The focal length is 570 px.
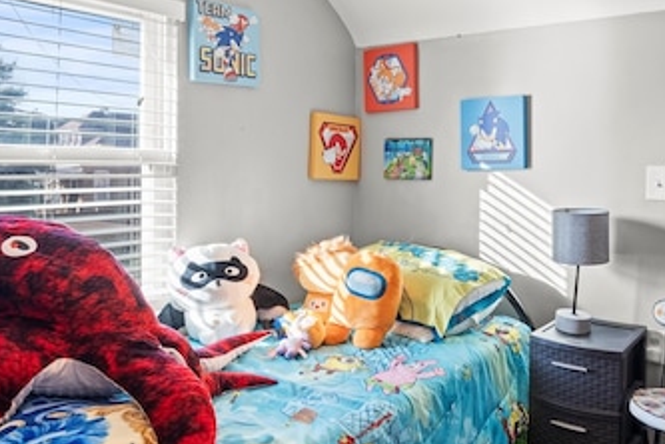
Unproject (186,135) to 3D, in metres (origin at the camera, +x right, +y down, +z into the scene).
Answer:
(-0.58, -0.37, 2.53)

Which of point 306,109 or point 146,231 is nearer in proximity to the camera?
point 146,231

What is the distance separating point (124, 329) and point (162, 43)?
1.40m

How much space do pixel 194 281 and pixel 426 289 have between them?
0.88 meters

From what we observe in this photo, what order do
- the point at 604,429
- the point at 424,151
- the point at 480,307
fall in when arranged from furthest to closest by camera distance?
1. the point at 424,151
2. the point at 480,307
3. the point at 604,429

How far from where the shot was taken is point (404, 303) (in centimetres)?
238

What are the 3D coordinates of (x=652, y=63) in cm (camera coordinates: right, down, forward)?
(134, -67, 215)

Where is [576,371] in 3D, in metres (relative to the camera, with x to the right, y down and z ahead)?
(0.93, 0.56, 2.09)

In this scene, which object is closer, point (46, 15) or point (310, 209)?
point (46, 15)

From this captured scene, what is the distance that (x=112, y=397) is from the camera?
1499mm

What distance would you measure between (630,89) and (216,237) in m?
1.91

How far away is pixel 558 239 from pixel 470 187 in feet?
2.30

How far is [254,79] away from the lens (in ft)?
8.92

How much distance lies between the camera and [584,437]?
6.81ft

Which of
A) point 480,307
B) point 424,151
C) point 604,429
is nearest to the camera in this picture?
point 604,429

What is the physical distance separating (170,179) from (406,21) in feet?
4.62

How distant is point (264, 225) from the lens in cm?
284

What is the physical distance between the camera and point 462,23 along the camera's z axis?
2.72 metres

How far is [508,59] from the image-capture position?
2600 mm

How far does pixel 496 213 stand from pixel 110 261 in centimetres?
175

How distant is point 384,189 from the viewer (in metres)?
3.16

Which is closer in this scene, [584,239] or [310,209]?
[584,239]

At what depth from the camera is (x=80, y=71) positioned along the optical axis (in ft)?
7.44
